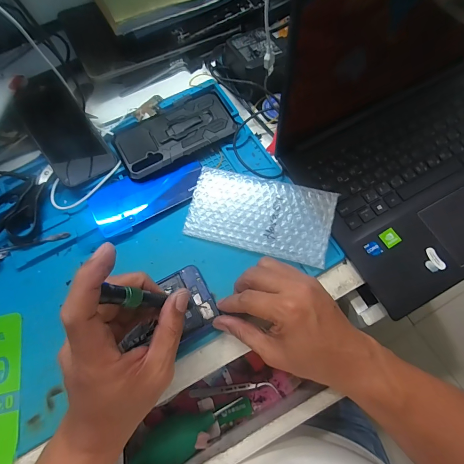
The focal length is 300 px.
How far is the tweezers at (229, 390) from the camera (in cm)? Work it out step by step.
Edges: (188, 392), (278, 390)
Real span across the view ≈ 11.8 cm
Span in the image = sqrt((278 - 188)^2 + (392 - 390)^2) = 90 px
Distance from the camera = focal length * real span / span in the image = 300 * 11.8 / 90 = 39.3 cm
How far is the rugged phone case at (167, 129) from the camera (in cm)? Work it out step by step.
Edges: (120, 159), (226, 107)
Real span across the view ≈ 15.7 cm
Span in the image = sqrt((226 - 120)^2 + (159 - 107)^2) = 118 px
Distance from the camera = focal length * real span / span in the image = 300 * 15.7 / 118 = 39.9 cm
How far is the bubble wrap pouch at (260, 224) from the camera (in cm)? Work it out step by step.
Edges: (190, 203), (330, 233)
Real span across the view ≈ 16.9 cm
Span in the image = sqrt((330 - 190)^2 + (233 - 203)^2) = 143 px
Distance from the camera = focal length * real span / span in the image = 300 * 16.9 / 143 = 35.5 cm
